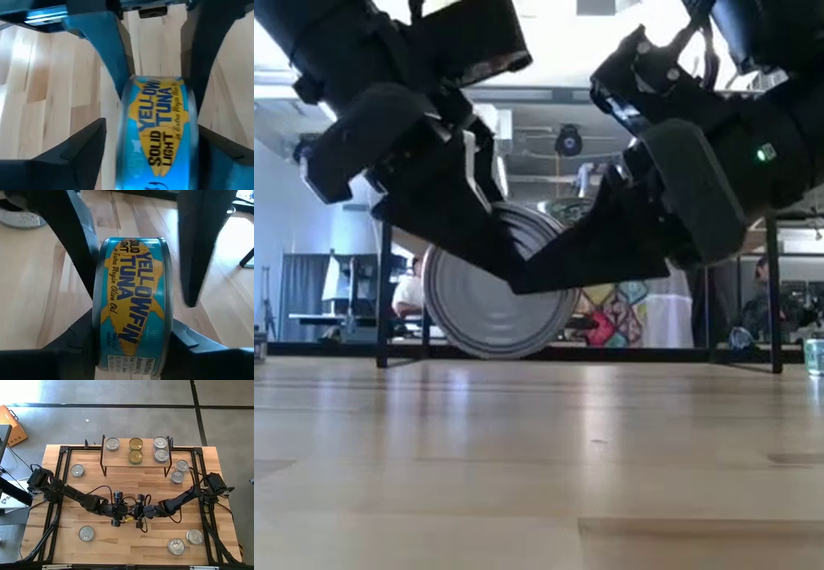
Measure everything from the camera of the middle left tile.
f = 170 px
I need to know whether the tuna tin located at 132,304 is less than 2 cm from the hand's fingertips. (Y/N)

N

